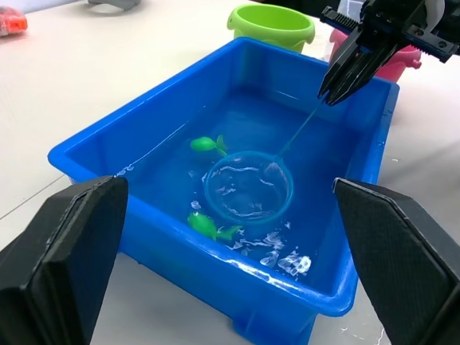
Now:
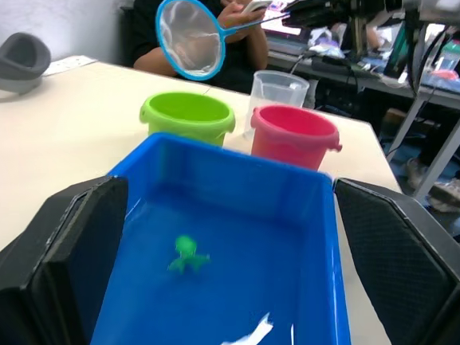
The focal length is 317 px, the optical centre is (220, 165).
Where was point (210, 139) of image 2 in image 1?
[288, 46]
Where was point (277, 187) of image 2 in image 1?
hidden
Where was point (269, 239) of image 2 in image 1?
[330, 139]
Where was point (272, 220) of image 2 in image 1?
[336, 124]
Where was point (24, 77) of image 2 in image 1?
out of view
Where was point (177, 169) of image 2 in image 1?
[255, 72]
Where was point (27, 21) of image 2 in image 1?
out of view
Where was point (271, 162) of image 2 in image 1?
hidden
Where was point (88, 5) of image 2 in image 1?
out of view
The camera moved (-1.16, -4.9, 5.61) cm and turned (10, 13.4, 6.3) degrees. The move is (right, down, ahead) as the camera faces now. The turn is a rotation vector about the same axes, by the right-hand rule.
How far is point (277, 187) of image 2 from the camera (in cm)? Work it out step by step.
In image 1: hidden, so can't triangulate
Depth by eye ≈ 32.9 cm
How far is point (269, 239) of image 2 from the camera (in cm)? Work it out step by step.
In image 1: (330, 139)
Lens distortion: small
With the camera's turn undone = (330, 139) rotated by (-10, -13.4, -6.3) degrees = (251, 187)
Parallax in y = 187 - 239 = -52 px
Pixels from centre = 187 - 165 = 22 px
Depth = (focal length × move down - pixels from centre × move ahead) / parallax = (317 × (-4.9) - 22 × 5.61) / (-52) = (-1553.3 - 123.42) / (-52) = -1676.72 / (-52) = 32.2 cm
